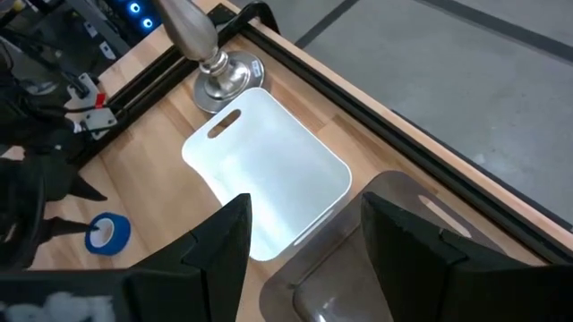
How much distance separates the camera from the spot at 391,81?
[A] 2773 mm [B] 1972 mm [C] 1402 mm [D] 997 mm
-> [C] 1402 mm
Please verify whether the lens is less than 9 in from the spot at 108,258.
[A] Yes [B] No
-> [B] No
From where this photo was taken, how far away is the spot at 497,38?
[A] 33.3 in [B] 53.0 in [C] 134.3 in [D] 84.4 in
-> [B] 53.0 in
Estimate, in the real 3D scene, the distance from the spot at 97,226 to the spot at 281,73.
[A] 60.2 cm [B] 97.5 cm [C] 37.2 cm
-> [C] 37.2 cm
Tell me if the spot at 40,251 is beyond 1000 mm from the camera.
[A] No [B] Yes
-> [A] No
